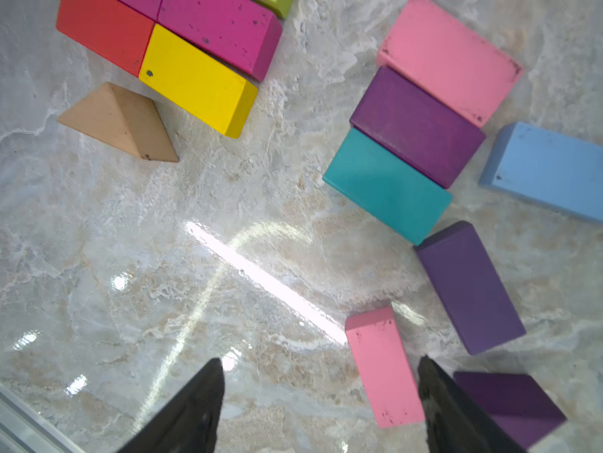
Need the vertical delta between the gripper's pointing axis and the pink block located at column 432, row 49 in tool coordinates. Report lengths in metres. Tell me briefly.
That's 0.104 m up, gripper frame.
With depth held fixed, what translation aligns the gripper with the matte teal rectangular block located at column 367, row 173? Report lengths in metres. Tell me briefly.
Go 0.021 m to the right and 0.052 m up.
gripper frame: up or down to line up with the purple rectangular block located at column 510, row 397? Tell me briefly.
Move the gripper down.
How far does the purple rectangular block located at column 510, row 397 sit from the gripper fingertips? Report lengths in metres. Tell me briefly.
I estimate 0.110 m.
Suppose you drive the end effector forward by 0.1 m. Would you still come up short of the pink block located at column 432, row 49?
nope
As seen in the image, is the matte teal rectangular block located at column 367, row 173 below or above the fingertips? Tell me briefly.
The matte teal rectangular block located at column 367, row 173 appears above the fingertips in the image.
